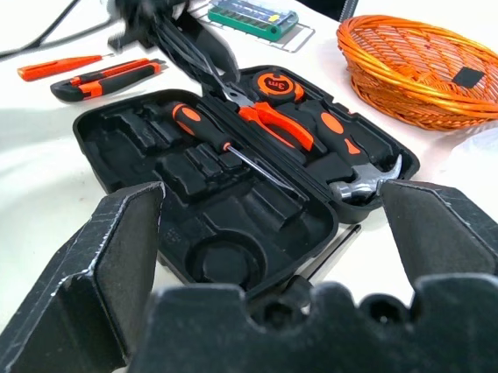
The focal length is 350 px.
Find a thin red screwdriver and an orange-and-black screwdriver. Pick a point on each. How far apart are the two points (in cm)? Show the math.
Thin red screwdriver: at (60, 64), depth: about 42.2 cm
Orange-and-black screwdriver: at (222, 143), depth: about 33.4 cm
Gap in the image plane: about 23.2 cm
Depth gap = 42.2 - 33.4 = 8.8 cm
Straight-line distance = sqrt(gap in the image plane^2 + depth gap^2) = sqrt(23.2^2 + 8.8^2) = 24.8 cm
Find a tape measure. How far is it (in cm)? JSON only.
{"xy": [274, 87], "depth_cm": 42.3}
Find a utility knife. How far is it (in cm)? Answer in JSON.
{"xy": [108, 78], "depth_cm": 40.7}
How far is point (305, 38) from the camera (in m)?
0.636
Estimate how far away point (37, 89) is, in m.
0.385
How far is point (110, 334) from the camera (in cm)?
6.1
